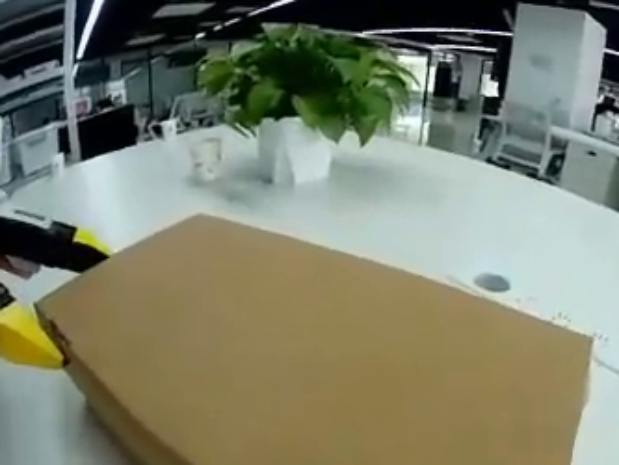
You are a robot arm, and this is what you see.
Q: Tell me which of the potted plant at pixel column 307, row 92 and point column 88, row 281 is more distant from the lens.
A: potted plant at pixel column 307, row 92
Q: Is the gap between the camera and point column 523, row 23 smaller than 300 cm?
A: Nope
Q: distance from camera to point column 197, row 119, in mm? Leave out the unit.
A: 5332
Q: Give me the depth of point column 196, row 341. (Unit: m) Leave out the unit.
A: 0.154
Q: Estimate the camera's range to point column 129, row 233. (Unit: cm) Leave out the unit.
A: 56.9
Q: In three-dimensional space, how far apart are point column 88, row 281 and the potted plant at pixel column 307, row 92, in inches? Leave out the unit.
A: 19.7
